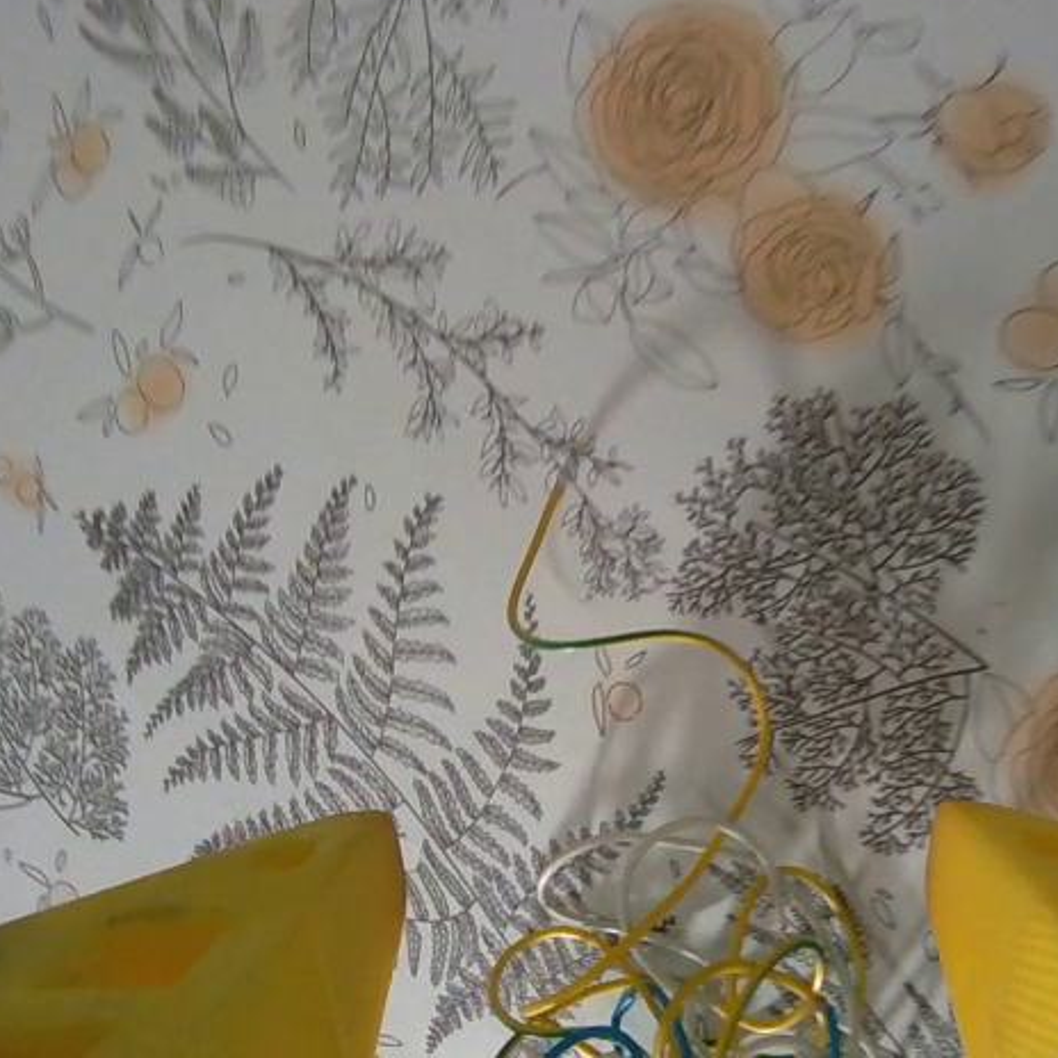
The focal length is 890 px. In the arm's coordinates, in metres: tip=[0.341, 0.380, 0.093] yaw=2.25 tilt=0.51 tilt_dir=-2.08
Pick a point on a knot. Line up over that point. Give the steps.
Knot: pixel (671, 988)
Spot straight below the gripper: (744, 710)
Offset right in the image ~ -0.014 m
Offset up in the image ~ -0.053 m
Image right, in the arm's axes = (cos(yaw), sin(yaw)) = (cos(2.25), sin(2.25)) = (-0.628, 0.778)
Image up, in the arm's axes = (-sin(yaw), cos(yaw)) = (-0.778, -0.628)
Move = offset right * image right + offset up * image up = -0.014 * (-0.628, 0.778) + (-0.053) * (-0.778, -0.628) = (0.050, 0.022) m
Target = tip + move = (0.341, 0.380) + (0.050, 0.022) = (0.391, 0.402) m
Length of the move = sqrt(0.050**2 + 0.022**2) = 0.055 m
Already lined up (within 0.02 m)? 0.055 >= 0.02, so no
